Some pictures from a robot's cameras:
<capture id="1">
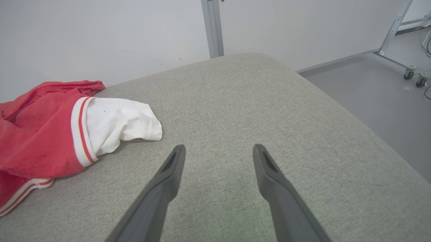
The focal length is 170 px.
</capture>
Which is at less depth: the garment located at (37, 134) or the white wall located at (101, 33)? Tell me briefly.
the garment
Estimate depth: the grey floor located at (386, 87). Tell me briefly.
Maybe 850 mm.
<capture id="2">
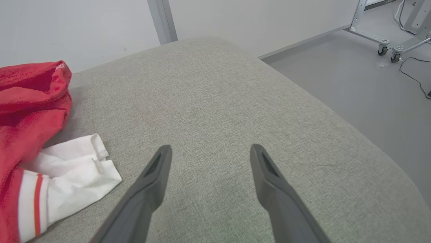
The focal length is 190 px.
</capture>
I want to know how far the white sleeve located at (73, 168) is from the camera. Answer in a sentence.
It's 185 mm away.
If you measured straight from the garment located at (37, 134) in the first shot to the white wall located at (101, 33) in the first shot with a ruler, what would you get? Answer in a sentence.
That's roughly 364 mm.
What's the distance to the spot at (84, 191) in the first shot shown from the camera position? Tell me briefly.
Maybe 196 mm.
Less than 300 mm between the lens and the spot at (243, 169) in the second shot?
yes
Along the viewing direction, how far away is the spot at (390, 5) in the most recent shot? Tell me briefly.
1371 mm from the camera.
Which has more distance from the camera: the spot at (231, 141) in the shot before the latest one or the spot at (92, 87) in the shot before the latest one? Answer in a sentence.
The spot at (92, 87) in the shot before the latest one is further.
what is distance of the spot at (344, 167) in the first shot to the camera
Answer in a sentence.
The spot at (344, 167) in the first shot sits about 195 mm away.
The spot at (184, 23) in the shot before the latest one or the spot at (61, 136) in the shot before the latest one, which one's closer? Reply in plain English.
Going with the spot at (61, 136) in the shot before the latest one.
